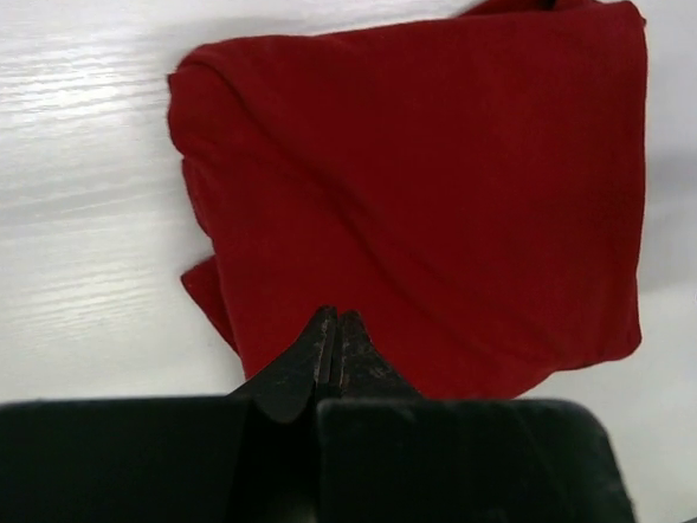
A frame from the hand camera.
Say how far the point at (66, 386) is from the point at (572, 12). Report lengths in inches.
Roughly 11.8 inches.
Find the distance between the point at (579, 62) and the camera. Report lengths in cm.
Roughly 21.8 centimetres.
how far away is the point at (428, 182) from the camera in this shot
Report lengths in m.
Roughly 0.218 metres.
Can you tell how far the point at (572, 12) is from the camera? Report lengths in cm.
Roughly 21.0 centimetres.
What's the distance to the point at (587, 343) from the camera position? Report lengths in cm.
Roughly 27.2 centimetres.
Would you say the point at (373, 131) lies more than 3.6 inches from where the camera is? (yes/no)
Yes.
